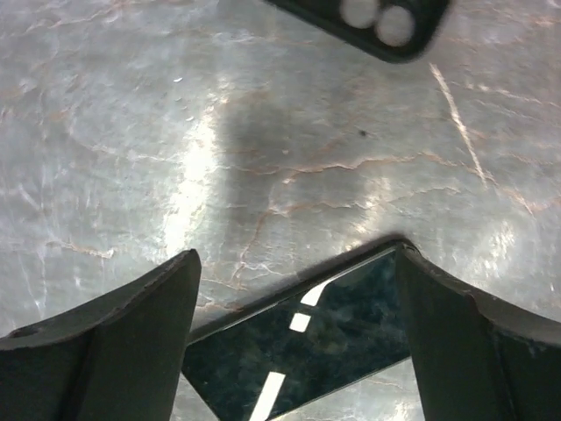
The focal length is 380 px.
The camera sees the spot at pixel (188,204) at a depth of 195mm.
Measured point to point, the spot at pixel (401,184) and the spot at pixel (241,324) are 114mm apart.
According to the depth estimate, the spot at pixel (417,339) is 119mm from the camera.
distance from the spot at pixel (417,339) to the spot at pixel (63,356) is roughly 99mm
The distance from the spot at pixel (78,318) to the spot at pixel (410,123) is 158mm.
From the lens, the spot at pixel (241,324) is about 208mm away.
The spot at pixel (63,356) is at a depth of 66mm.
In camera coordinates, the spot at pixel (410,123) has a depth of 180mm.
